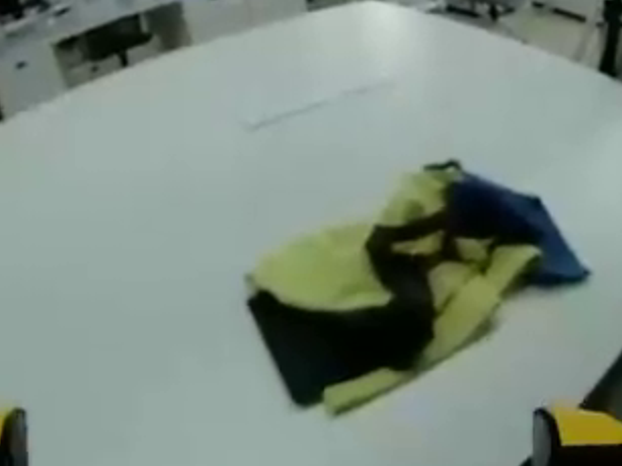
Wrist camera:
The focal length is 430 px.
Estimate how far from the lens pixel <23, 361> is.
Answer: 13.6 inches
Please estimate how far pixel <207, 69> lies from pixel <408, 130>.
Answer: 21.0 inches
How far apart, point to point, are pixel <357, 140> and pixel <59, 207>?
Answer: 17.3 inches
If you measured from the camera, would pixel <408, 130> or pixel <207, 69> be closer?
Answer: pixel <408, 130>
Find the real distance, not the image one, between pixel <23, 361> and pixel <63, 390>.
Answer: 2.7 inches
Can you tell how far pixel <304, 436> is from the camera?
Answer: 11.3 inches
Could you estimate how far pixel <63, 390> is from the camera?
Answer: 12.7 inches
